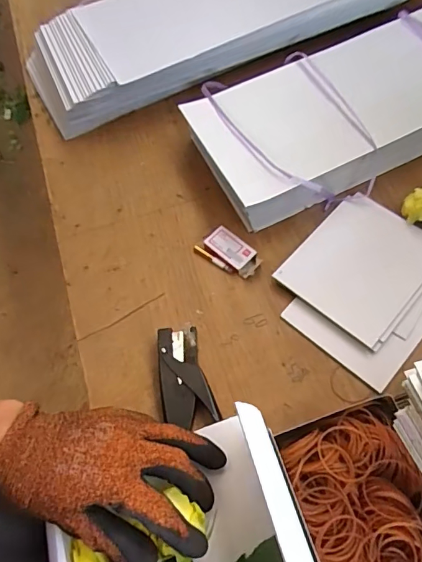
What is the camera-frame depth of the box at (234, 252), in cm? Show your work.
Opposite edges: (209, 234), (255, 271)
Real size parallel to the image plane ≈ 8.2 cm
Size in pixels = sqrt((255 - 209)^2 + (271 - 234)^2) = 59 px
Focal length ≈ 440 px
Distance = focal length * real size / size in pixels = 440 * 8.2 / 59 = 61.2 cm
